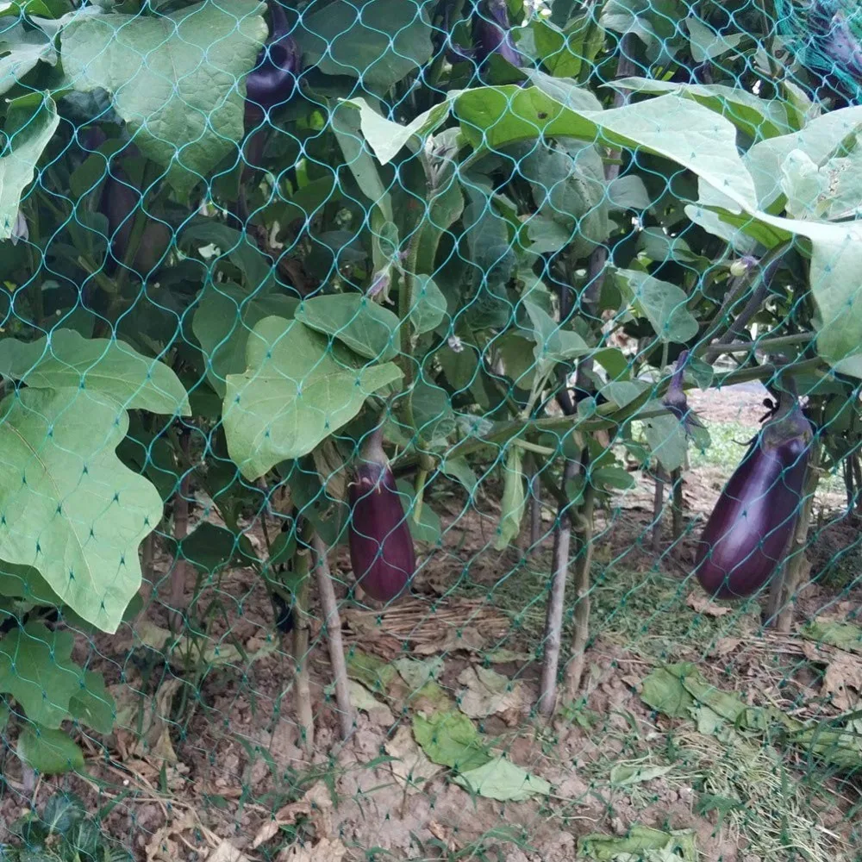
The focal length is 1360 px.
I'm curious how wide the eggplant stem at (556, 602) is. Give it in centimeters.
About 2.0 cm
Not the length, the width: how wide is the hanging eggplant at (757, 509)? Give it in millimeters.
About 79 mm
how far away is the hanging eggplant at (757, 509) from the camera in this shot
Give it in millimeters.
About 1358 mm
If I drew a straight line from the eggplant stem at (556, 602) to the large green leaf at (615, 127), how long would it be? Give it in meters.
About 0.661 m
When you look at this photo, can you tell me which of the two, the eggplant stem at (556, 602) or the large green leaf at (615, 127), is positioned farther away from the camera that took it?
The eggplant stem
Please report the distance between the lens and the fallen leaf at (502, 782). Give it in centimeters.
About 147.9 cm
